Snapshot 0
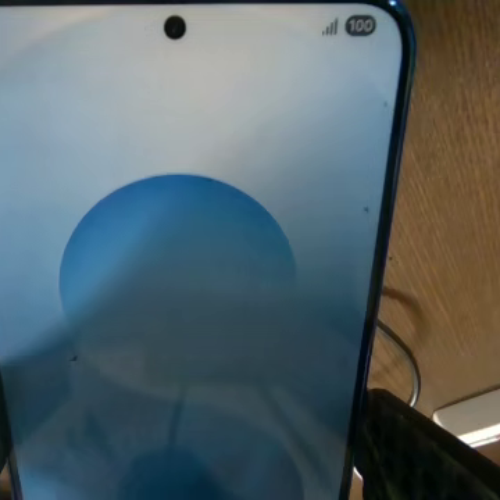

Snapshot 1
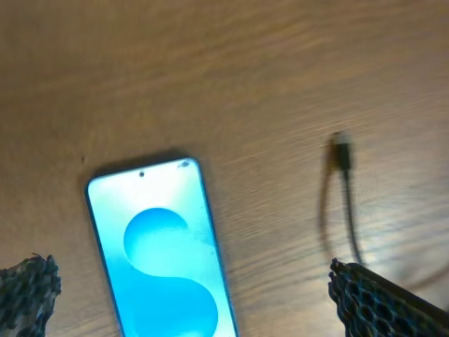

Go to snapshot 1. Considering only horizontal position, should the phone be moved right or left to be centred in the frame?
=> right
